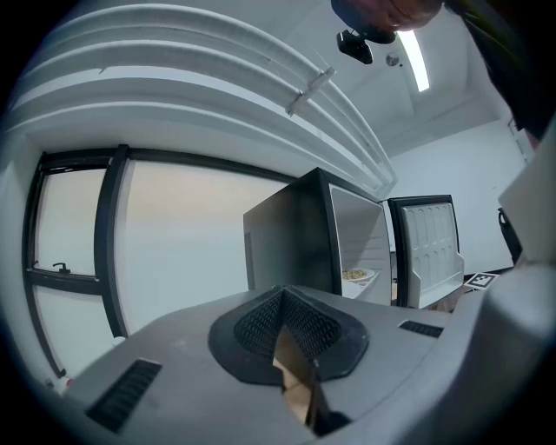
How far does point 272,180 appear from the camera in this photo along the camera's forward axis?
1217mm

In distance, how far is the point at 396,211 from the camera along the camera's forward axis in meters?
0.378

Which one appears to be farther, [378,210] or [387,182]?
[387,182]

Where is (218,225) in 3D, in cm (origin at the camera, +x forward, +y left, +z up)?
(86.5, 42.9, -2.3)

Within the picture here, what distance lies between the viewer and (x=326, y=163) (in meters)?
1.299

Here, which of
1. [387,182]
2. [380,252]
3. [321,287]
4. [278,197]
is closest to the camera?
[321,287]

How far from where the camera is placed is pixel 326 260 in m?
0.178

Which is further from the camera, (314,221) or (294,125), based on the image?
(294,125)

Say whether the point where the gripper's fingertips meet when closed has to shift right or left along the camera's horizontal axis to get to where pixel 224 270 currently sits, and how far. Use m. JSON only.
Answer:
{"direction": "left", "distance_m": 0.386}

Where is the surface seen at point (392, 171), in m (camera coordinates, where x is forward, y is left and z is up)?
(1.759, -1.917, 0.867)

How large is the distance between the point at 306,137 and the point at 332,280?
1262 mm

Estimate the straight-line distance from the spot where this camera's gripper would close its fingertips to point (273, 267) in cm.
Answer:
18.9

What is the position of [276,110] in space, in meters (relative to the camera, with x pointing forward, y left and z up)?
(0.781, 0.024, 0.807)

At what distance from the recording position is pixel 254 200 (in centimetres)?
106.7

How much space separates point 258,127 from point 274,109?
7.07 inches

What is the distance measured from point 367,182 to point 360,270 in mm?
2386

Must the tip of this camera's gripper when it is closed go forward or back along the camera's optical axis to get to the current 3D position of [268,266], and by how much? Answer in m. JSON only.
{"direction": "forward", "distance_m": 0.201}

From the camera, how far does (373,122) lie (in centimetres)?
195.2

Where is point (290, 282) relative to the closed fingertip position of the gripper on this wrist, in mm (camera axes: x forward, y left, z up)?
(130, -12, -62)

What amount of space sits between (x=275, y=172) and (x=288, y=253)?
1.124 meters

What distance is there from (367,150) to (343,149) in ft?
1.182

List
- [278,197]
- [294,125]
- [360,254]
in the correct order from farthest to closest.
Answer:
1. [294,125]
2. [360,254]
3. [278,197]

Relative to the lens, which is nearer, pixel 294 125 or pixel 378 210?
pixel 378 210

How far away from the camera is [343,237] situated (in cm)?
53.9

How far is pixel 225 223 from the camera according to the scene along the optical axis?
2.937ft

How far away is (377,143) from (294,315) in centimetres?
174.7

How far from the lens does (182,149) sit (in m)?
0.715
